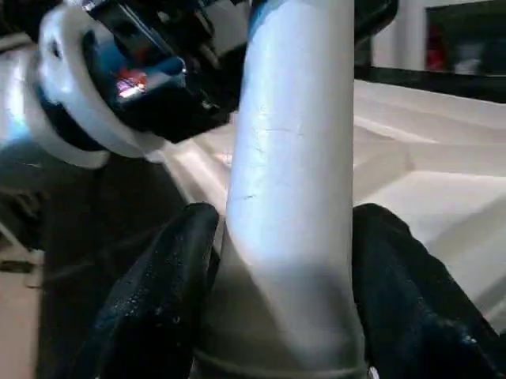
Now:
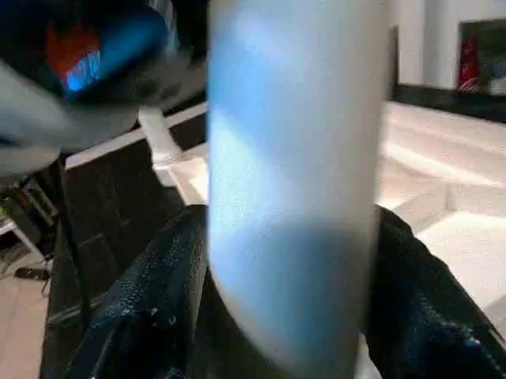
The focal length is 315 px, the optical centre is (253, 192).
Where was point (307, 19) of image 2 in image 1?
out of view
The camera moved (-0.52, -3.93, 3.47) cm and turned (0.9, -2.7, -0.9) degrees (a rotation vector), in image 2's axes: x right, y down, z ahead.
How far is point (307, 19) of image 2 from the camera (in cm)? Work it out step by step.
Match in image 1: out of view, so can't triangulate
Estimated depth ≈ 6.2 cm
